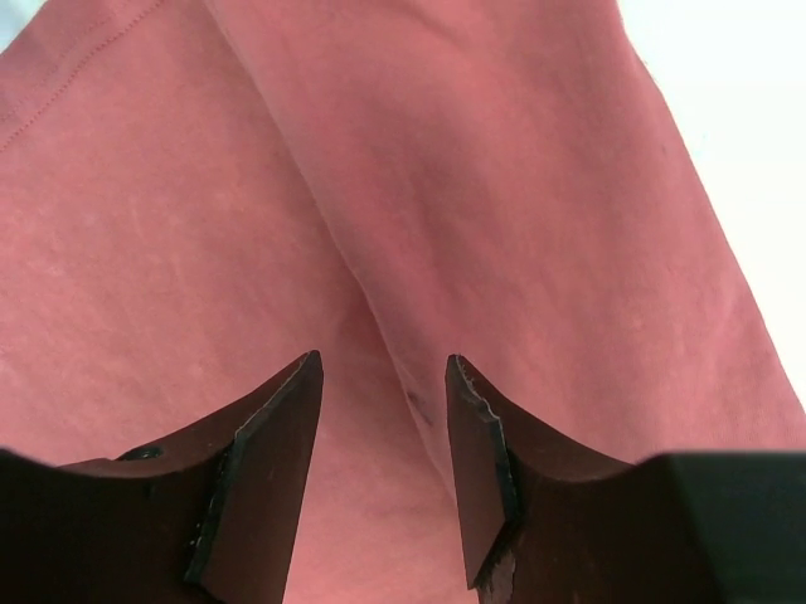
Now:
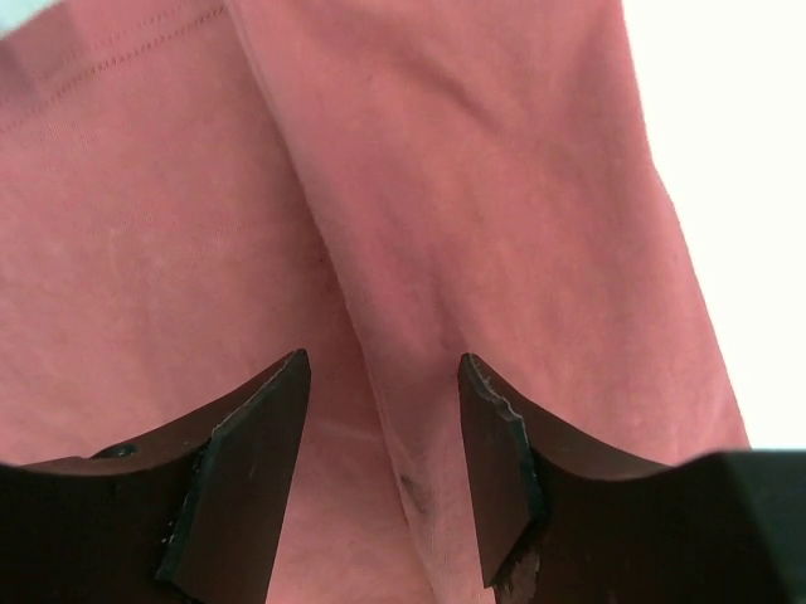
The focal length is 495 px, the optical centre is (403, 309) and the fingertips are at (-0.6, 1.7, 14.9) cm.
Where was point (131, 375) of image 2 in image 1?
[168, 323]
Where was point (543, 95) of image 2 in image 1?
[507, 2]
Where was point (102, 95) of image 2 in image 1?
[103, 74]
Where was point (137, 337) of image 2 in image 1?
[168, 290]
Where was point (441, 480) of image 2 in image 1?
[443, 396]
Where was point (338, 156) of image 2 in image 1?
[314, 102]
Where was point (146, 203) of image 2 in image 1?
[156, 167]
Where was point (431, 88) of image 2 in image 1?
[391, 13]
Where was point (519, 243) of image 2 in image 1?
[502, 159]
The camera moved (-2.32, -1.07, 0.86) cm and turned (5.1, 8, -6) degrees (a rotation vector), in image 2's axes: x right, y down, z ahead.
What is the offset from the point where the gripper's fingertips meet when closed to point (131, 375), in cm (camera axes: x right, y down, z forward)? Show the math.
Match in image 1: (168, 323)
Lens distortion: small
With the camera's turn undone = (168, 323) rotated by (-5.1, -8, 6) degrees = (73, 340)
Parallax in x = 73 - 131 = -58 px
Pixels from centre = 73 - 403 = -330 px
Depth = (focal length * move right - pixels from centre * move ahead) / parallax = (495 * (-2.32) - (-330) * 0.86) / (-58) = (-1148.4 - (-283.8)) / (-58) = -864.6 / (-58) = 14.9 cm
Right of the camera = (x - centre x) * depth / focal length = (131 - 403) * 14.9 / 495 = -8.2 cm
Down from the camera = (y - centre y) * depth / focal length = (375 - 309) * 14.9 / 495 = 2.0 cm
From the fingertips = (right, down, depth) - fingertips = (-8.2, 2.0, 14.9) - (-0.6, 1.7, 14.9) = (-7.6, 0.3, 0.0) cm
Between the fingers? no
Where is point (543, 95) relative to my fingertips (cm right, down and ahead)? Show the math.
Match in image 1: (507, 2)
Lens distortion: small
With the camera's turn undone = (507, 2) rotated by (-5.1, -8, 6) degrees = (460, 74)
Parallax in x = 460 - 543 = -83 px
Pixels from centre = 460 - 403 = 57 px
Depth = (focal length * move right - pixels from centre * move ahead) / parallax = (495 * (-2.32) - 57 * 0.86) / (-83) = (-1148.4 - 49.02) / (-83) = -1197.42 / (-83) = 14.4 cm
Right of the camera = (x - centre x) * depth / focal length = (543 - 403) * 14.4 / 495 = 4.1 cm
Down from the camera = (y - centre y) * depth / focal length = (95 - 309) * 14.4 / 495 = -6.2 cm
From the fingertips = (right, down, depth) - fingertips = (4.1, -6.2, 14.4) - (-0.6, 1.7, 14.9) = (4.7, -7.9, -0.5) cm
Between the fingers? no
